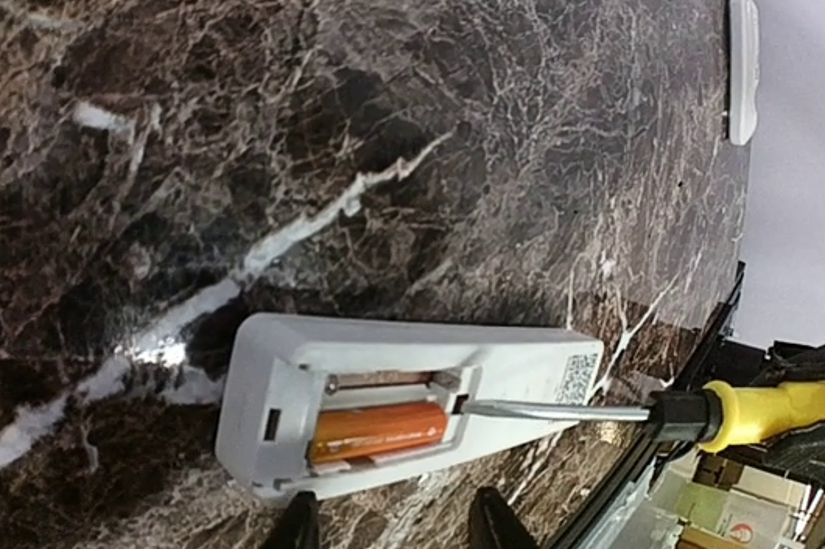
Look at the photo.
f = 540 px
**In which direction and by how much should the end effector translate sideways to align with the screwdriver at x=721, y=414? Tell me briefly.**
8.1 cm right, more or less.

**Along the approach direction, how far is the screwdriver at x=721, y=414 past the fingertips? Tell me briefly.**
Still 1.9 cm.

